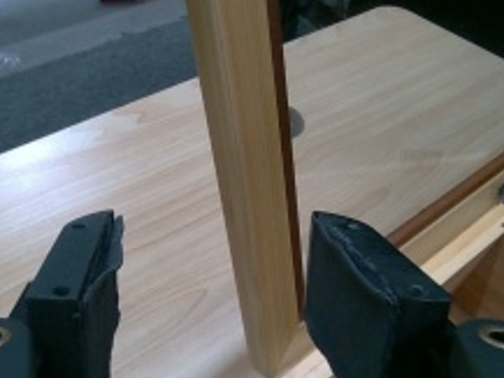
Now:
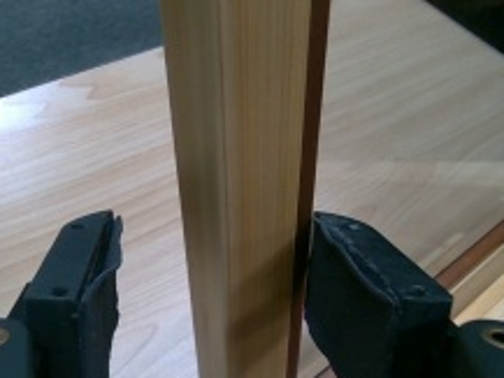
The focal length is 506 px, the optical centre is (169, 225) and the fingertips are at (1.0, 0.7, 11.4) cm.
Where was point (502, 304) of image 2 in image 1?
[480, 239]
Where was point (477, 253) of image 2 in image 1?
[452, 198]
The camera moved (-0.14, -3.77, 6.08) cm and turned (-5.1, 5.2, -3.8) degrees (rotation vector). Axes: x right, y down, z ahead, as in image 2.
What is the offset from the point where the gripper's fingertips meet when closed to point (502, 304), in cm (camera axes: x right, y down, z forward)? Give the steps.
Same point in image 1: (480, 239)
Lens distortion: small
With the camera's turn undone = (480, 239) rotated by (5.1, -5.2, 3.8) degrees = (420, 212)
Parallax in y = 212 − 304 = -92 px
Pixels from centre = 212 − 225 = -13 px
Depth = (focal length × move down − pixels from centre × move ahead) ÷ parallax = (506 × (-3.77) − (-13) × 6.08) ÷ (-92) = (-1907.62 − (-79.04)) ÷ (-92) = -1828.58 ÷ (-92) = 19.9 cm
Right of the camera = (x − centre x) × depth ÷ focal length = (502 − 169) × 19.9 ÷ 506 = 13.1 cm
Down from the camera = (y − centre y) × depth ÷ focal length = (304 − 225) × 19.9 ÷ 506 = 3.1 cm
Offset = (right, down, depth) − fingertips = (13.1, 3.1, 19.9) − (1.0, 0.7, 11.4) = (12.1, 2.4, 8.5) cm
Would closing now pinch that exact spot? no
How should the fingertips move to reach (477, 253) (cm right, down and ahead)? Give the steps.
Same point in image 1: (452, 198)
Lens distortion: small
With the camera's turn undone = (452, 198) rotated by (5.1, -5.2, 3.8) degrees = (399, 171)
Parallax in y = 171 − 253 = -82 px
Pixels from centre = 171 − 225 = -54 px
Depth = (focal length × move down − pixels from centre × move ahead) ÷ parallax = (506 × (-3.77) − (-54) × 6.08) ÷ (-82) = (-1907.62 − (-328.32)) ÷ (-82) = -1579.3 ÷ (-82) = 19.3 cm
Right of the camera = (x − centre x) × depth ÷ focal length = (477 − 169) × 19.3 ÷ 506 = 11.7 cm
Down from the camera = (y − centre y) × depth ÷ focal length = (253 − 225) × 19.3 ÷ 506 = 1.1 cm
Offset = (right, down, depth) − fingertips = (11.7, 1.1, 19.3) − (1.0, 0.7, 11.4) = (10.7, 0.4, 7.9) cm
Would closing now pinch that exact spot? no
